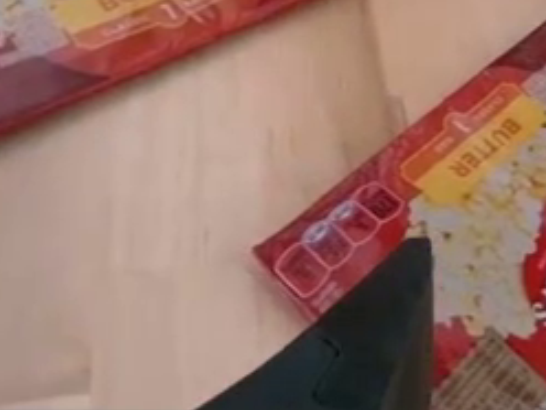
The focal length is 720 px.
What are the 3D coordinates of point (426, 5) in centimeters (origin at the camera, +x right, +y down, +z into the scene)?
(6.0, -7.9, 27.2)

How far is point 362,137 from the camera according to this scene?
0.780 feet

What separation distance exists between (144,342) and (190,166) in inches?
2.17

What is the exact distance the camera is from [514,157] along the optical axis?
0.744 feet

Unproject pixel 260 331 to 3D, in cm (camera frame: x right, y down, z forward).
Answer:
(-0.2, 3.4, 20.3)

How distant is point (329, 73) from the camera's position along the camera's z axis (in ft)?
0.821

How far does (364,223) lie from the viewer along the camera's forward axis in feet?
0.690

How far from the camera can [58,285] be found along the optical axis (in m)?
0.206

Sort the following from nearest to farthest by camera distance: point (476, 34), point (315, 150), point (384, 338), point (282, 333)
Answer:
point (384, 338) → point (282, 333) → point (315, 150) → point (476, 34)

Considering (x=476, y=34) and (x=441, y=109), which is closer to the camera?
(x=441, y=109)

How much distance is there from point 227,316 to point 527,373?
8.3 cm

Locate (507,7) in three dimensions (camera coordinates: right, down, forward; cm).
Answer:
(9.6, -8.1, 27.6)

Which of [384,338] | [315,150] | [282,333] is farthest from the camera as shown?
[315,150]

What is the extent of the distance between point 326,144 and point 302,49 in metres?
0.041

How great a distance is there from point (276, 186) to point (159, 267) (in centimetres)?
4.2

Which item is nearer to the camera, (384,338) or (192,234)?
(384,338)

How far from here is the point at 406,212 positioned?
0.213m

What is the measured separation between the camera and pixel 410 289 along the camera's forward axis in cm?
8.5

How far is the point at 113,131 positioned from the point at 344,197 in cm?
7.3

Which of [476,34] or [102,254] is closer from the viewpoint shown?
[102,254]

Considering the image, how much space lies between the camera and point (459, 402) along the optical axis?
0.611 feet

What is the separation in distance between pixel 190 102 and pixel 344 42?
0.060 metres

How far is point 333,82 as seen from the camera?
24.9cm
